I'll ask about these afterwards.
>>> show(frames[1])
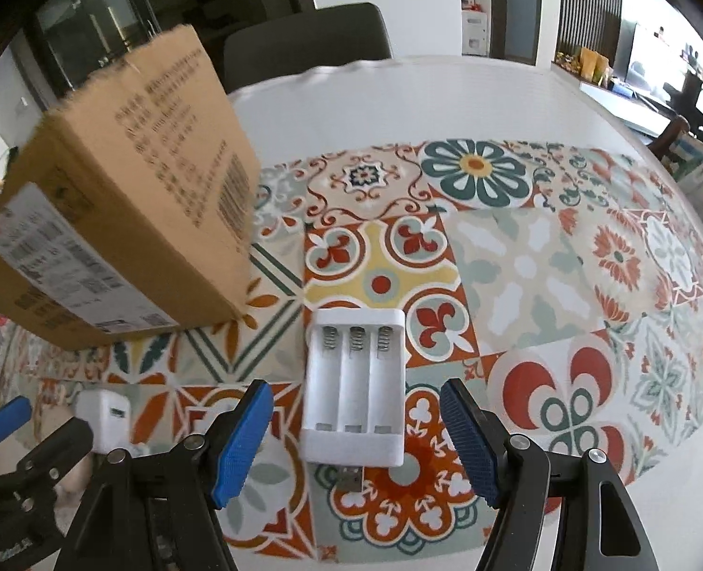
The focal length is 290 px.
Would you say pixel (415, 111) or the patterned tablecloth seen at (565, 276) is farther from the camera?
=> pixel (415, 111)
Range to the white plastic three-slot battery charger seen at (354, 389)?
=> approximately 13.6 centimetres
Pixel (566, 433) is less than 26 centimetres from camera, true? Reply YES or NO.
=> YES
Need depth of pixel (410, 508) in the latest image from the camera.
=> approximately 10.4 centimetres
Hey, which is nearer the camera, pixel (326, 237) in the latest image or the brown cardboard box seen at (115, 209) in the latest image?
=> the brown cardboard box seen at (115, 209) in the latest image
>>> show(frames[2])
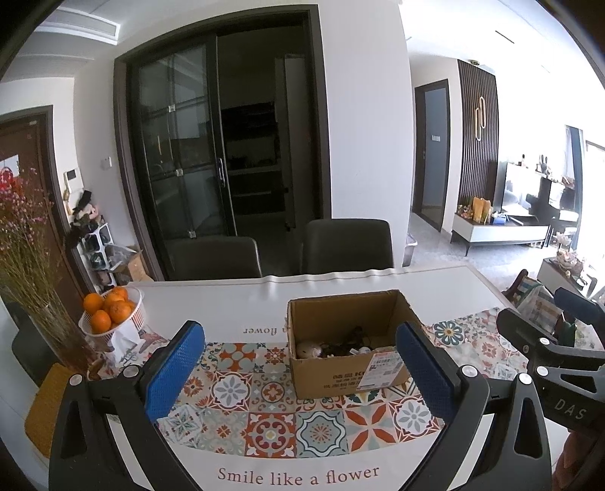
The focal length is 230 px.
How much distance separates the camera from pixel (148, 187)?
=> approximately 150.7 centimetres
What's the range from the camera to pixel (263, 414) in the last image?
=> approximately 37.7 centimetres
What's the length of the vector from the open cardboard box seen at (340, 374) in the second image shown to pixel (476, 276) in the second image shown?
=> approximately 70.8 centimetres
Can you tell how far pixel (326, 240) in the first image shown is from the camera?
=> approximately 19.0 centimetres
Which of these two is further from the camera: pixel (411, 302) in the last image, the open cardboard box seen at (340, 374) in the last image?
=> pixel (411, 302) in the last image
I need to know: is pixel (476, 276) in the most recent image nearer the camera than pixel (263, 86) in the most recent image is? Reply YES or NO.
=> YES
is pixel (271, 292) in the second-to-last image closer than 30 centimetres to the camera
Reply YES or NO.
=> YES
